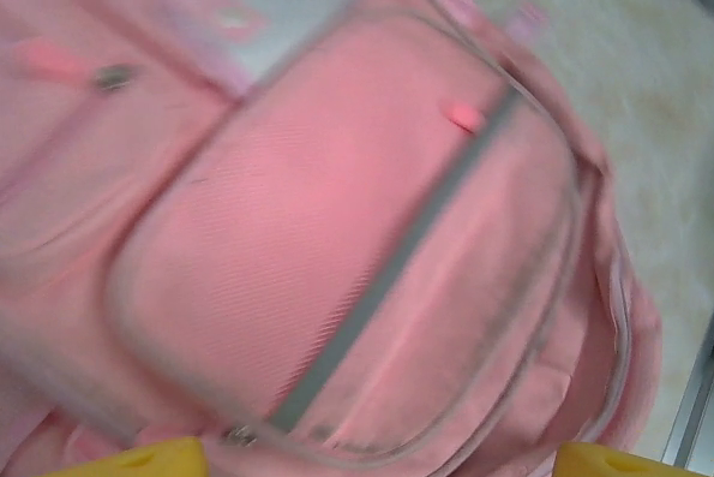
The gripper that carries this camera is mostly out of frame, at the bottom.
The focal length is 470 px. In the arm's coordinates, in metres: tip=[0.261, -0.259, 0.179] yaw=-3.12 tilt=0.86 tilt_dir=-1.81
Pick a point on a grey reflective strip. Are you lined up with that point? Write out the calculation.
Grey reflective strip: pixel (286, 417)
Where the gripper would land if lowered vertically: (301, 468)
Error right in the picture ≈ -0.009 m
Error up in the picture ≈ 0.019 m
Picture right, in the arm's axes = (cos(yaw), sin(yaw)) = (cos(-3.12), sin(-3.12)) = (-1.000, -0.022)
Picture up, in the arm's axes = (-sin(yaw), cos(yaw)) = (0.022, -1.000)
Move = error right × picture right + error up × picture up = -0.009 × (-1.000, -0.022) + 0.019 × (0.022, -1.000) = (0.009, -0.019) m
Goal = tip + move = (0.261, -0.259) + (0.009, -0.019) = (0.270, -0.278) m
Distance to move = √(0.009² + (-0.019)²) = 0.021 m
Lined up (within 0.02 m)? 0.021 ≥ 0.02, so no
